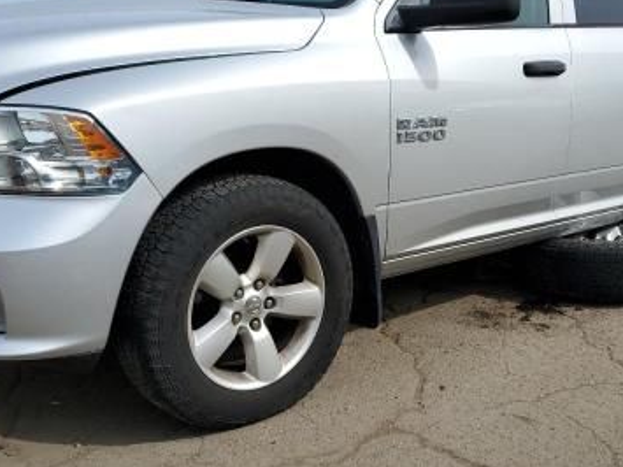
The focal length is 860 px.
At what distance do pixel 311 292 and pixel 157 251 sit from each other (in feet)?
2.04

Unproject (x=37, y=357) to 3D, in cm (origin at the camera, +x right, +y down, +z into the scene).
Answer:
(-77, 35, 247)

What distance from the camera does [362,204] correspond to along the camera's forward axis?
309 centimetres

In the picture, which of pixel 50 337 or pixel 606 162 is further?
pixel 606 162

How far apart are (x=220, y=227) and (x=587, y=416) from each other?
149 cm

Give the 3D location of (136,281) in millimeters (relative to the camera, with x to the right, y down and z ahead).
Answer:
(-521, 144, 2592)

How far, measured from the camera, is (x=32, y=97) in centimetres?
241

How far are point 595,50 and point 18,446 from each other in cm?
285

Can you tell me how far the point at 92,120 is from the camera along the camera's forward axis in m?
2.42

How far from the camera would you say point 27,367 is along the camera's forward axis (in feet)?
11.6

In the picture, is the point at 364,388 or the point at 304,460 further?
the point at 364,388

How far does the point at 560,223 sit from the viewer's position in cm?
393

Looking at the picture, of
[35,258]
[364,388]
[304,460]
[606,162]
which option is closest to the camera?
[35,258]

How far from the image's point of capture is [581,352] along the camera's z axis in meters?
3.65

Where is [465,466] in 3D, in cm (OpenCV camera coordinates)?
(50, 75, 275)

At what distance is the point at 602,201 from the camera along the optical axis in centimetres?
414

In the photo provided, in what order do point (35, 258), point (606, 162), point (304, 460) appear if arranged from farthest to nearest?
1. point (606, 162)
2. point (304, 460)
3. point (35, 258)

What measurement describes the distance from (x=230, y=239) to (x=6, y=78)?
802 mm

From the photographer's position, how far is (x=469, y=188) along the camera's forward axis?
3.42 meters

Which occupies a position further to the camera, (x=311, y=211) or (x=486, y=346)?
(x=486, y=346)

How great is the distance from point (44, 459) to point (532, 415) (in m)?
1.68

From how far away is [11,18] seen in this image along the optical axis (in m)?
2.76

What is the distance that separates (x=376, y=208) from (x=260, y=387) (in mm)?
763
